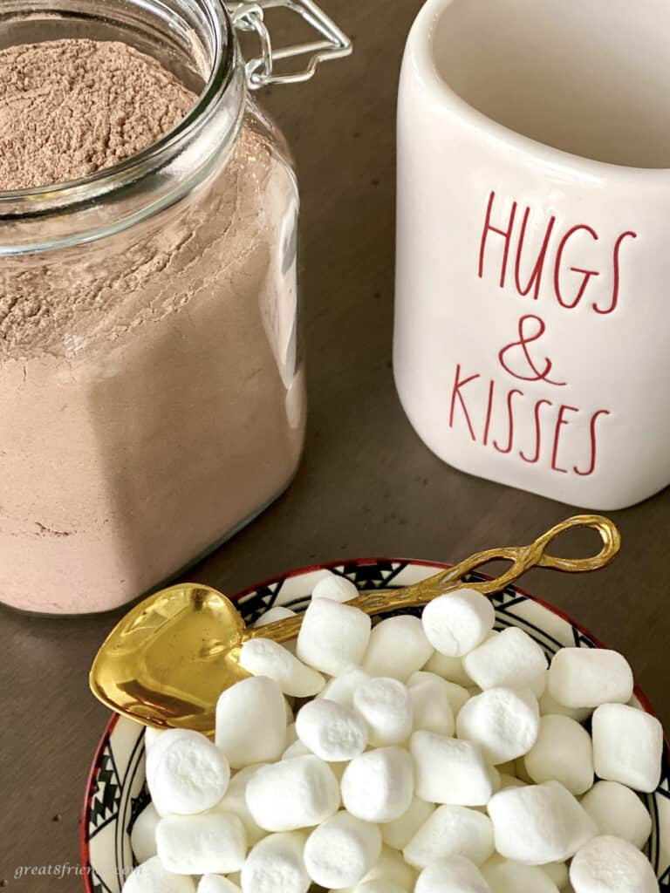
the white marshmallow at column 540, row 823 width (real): 2 centimetres
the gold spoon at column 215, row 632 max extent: 13 centimetres
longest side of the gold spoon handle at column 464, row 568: 9 centimetres
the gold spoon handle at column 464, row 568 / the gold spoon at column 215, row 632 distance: 6 centimetres
